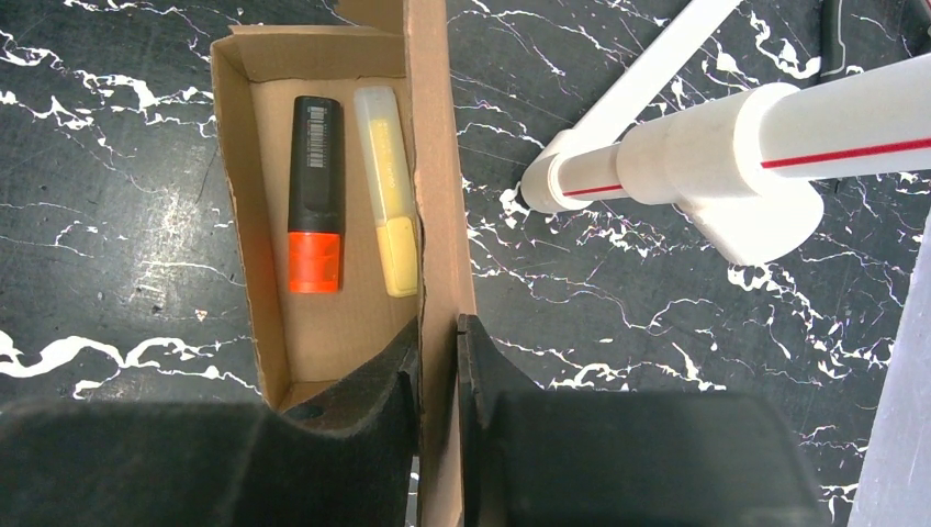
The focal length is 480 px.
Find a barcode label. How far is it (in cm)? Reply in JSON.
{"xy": [318, 125], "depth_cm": 24.9}
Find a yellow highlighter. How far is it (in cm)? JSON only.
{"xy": [377, 103], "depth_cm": 25.3}
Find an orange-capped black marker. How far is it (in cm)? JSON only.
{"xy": [318, 176], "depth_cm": 25.0}
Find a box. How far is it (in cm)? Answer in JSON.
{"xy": [321, 334], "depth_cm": 26.9}
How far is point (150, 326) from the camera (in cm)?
24.8
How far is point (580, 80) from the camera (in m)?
0.313
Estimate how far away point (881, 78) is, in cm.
10.9
